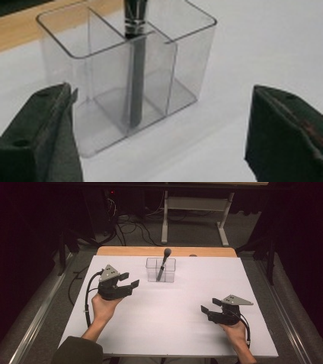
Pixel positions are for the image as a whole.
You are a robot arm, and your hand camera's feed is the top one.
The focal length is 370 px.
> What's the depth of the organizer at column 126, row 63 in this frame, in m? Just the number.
0.250
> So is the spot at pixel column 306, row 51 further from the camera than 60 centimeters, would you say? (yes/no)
No.
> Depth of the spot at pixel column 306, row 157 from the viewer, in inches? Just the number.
3.1
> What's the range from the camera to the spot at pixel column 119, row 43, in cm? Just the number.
25.5
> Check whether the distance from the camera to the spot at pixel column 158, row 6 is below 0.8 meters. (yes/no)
Yes.
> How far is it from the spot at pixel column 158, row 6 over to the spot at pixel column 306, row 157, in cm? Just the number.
25.9
